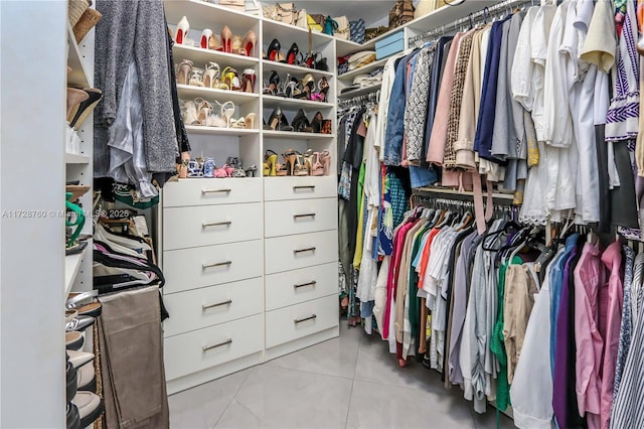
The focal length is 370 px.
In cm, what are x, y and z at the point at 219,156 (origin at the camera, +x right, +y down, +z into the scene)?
(-66, -37, 241)

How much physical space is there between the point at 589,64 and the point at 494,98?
0.31 metres

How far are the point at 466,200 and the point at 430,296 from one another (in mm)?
582

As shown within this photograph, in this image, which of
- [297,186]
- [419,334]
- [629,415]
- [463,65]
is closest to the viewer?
[629,415]

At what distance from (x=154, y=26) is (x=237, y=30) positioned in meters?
1.13

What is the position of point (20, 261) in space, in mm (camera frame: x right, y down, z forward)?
(-410, 64, 507)

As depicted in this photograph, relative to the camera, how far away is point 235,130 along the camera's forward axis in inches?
83.0

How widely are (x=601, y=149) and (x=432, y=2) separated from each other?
1.36 meters

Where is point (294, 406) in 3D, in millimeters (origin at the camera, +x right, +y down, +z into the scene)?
(-132, 914, 1778)

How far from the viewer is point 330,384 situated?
1966 millimetres

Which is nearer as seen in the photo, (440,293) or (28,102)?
(28,102)

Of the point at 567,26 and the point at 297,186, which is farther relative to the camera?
the point at 297,186

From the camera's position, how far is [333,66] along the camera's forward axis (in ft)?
8.27

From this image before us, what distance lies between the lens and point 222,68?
2.28m

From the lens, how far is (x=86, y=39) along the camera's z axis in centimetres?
112

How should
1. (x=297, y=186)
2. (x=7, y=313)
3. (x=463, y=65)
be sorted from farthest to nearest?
(x=297, y=186), (x=463, y=65), (x=7, y=313)

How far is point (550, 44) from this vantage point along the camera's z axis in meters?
1.29

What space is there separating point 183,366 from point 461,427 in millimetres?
1362

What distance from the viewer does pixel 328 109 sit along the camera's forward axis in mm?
2557

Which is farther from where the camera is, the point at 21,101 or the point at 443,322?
the point at 443,322

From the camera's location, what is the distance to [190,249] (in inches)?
76.0

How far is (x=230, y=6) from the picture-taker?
2.11 metres

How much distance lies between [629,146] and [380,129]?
1.14 metres
